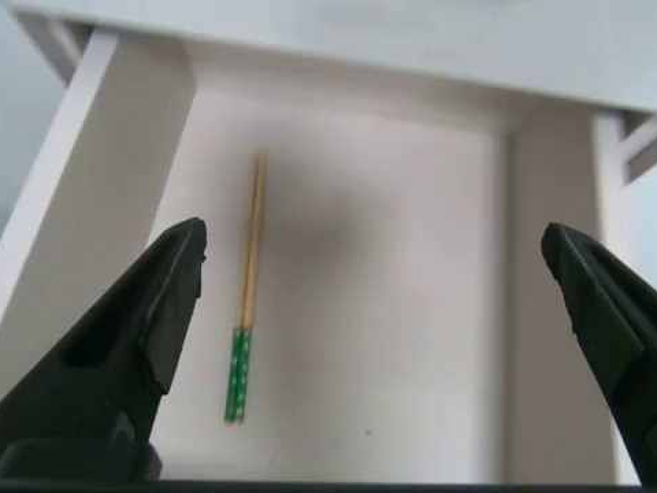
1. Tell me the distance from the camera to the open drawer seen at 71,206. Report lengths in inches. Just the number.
10.9
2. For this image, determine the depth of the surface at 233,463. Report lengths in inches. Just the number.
13.4
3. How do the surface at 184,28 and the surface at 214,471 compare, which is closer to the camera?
surface at 184,28
